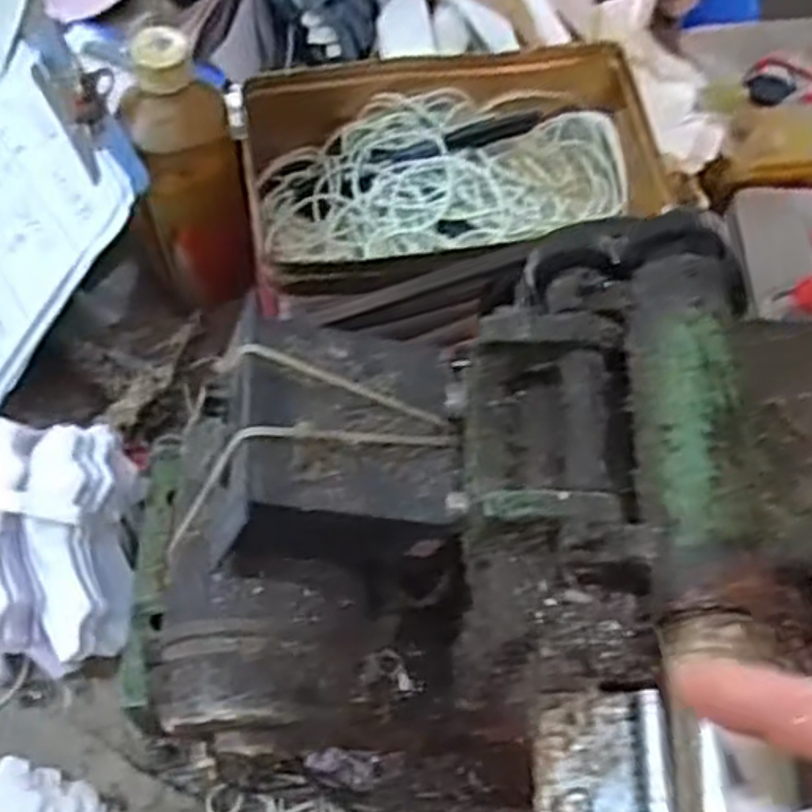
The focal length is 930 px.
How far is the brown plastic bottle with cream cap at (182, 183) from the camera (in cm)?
55.5
